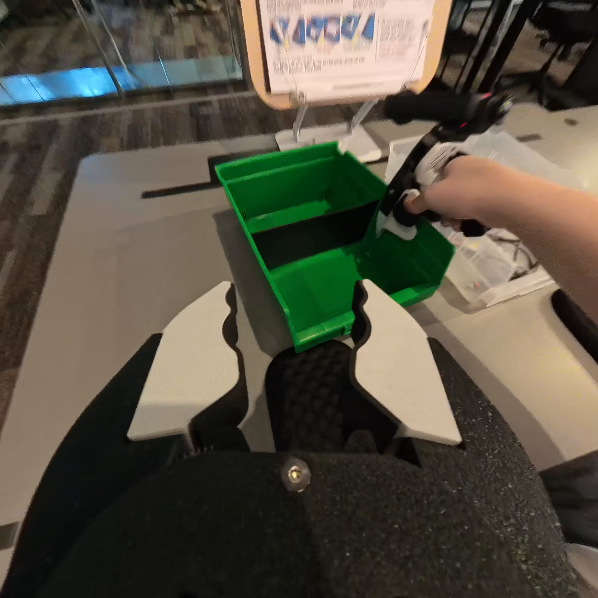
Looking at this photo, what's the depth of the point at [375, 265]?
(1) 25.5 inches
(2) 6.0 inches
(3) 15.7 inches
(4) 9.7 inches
3
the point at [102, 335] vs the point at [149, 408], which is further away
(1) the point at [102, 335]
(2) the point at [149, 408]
1
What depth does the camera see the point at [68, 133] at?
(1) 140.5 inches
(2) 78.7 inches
2
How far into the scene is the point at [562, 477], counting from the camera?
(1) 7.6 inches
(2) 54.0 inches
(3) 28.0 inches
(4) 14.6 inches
4
